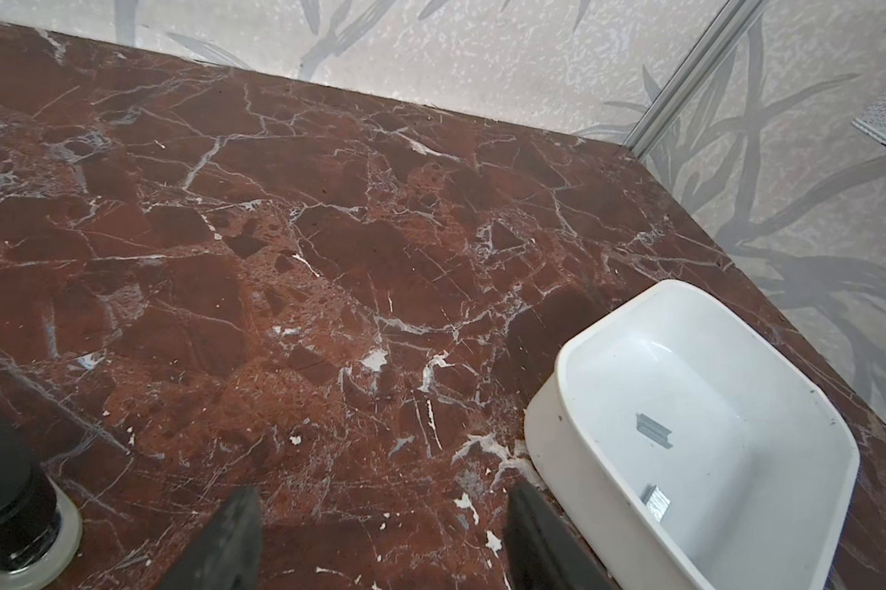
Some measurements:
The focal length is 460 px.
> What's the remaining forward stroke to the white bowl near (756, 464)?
0.190 m
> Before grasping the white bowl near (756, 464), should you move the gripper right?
yes
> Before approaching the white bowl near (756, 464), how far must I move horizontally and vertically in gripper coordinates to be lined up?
0.304 m right, then 0.219 m down
